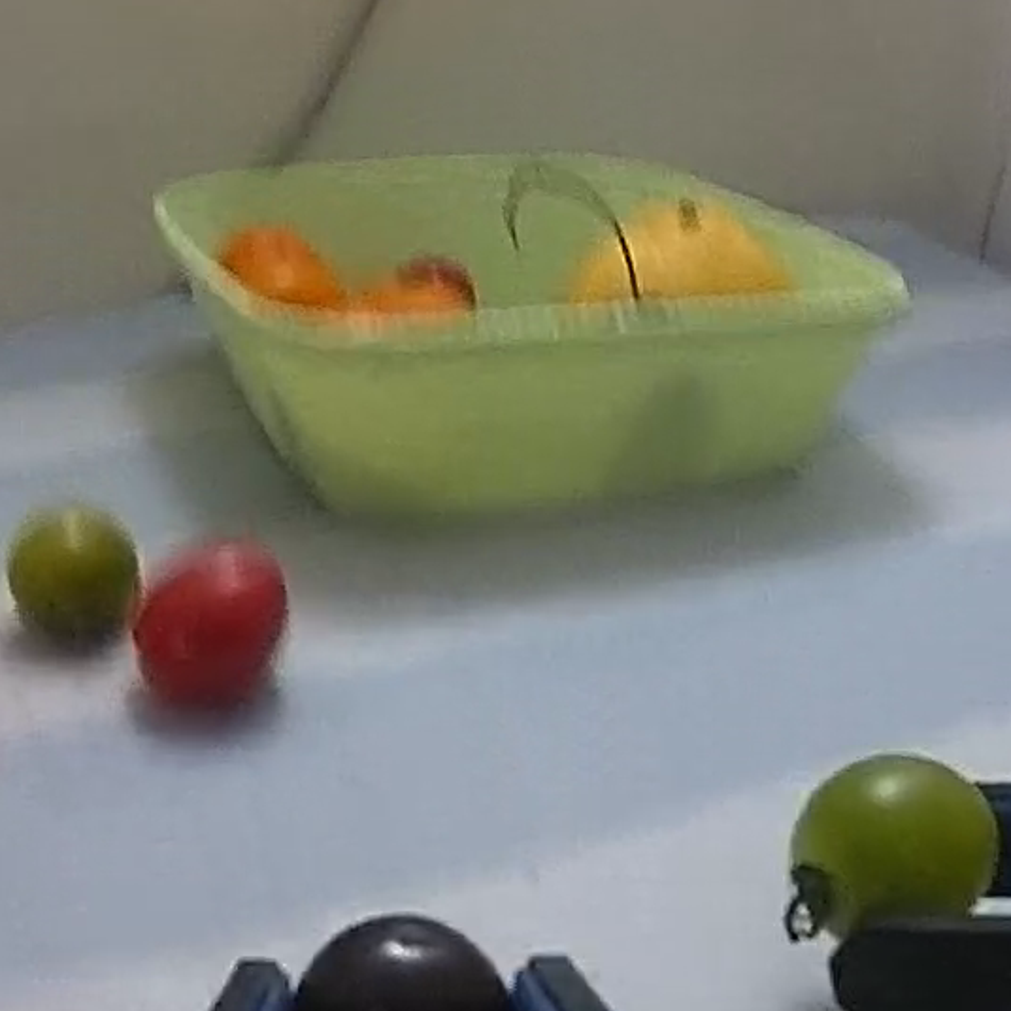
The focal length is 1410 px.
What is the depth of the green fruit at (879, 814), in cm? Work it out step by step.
Real size ≈ 2.1 cm
Endpoints: (869, 759), (899, 915)
Apparent size = sqrt((899 - 869)^2 + (915 - 759)^2) = 159 px
Distance = focal length * real size / apparent size = 1410 * 2.1 / 159 = 18.6 cm
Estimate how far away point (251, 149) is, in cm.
46.2
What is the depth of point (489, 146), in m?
0.501
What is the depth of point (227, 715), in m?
0.256
